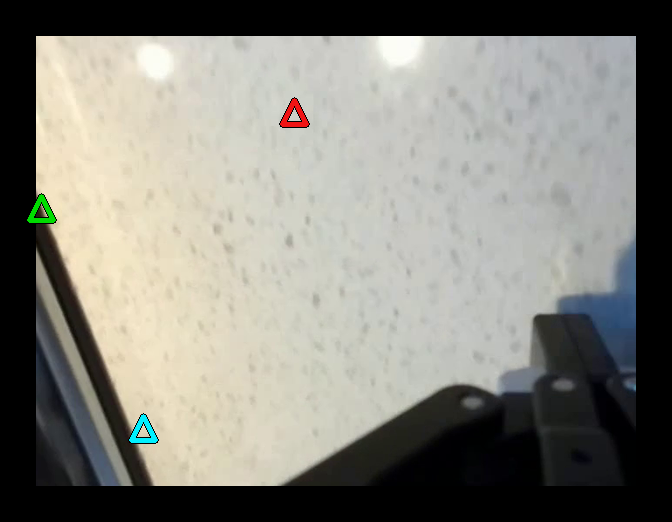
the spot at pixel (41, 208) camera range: 23.8cm
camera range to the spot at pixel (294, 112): 17.8cm
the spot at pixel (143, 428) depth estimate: 26.8cm
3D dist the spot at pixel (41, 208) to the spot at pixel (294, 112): 10.8cm
